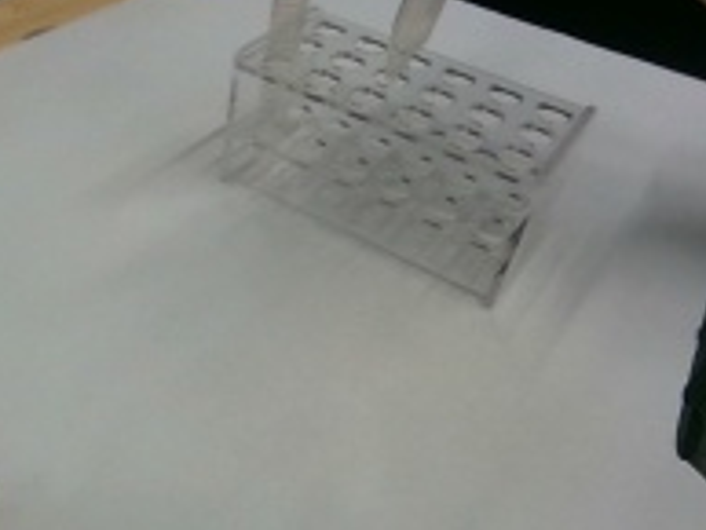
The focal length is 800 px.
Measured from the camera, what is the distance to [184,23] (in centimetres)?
55.5

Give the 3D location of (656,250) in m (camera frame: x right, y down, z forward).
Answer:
(0.154, -0.007, 0.441)

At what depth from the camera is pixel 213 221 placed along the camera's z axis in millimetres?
393

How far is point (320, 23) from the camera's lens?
1.392 ft

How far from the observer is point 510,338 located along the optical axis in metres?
0.37

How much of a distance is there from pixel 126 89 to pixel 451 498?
0.32 m

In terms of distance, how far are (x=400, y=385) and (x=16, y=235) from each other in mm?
191

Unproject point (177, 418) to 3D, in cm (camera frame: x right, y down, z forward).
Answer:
(-6.8, 5.9, 29.9)

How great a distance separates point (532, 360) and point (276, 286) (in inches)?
4.57

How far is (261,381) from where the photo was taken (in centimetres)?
32.1

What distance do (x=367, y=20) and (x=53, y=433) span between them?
417mm

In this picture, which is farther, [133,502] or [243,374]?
[243,374]

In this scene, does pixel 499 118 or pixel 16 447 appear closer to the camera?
pixel 16 447

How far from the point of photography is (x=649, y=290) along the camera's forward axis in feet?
1.35

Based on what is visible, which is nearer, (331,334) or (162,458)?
(162,458)

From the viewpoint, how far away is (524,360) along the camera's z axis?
360 millimetres

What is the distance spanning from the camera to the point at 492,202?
356 millimetres
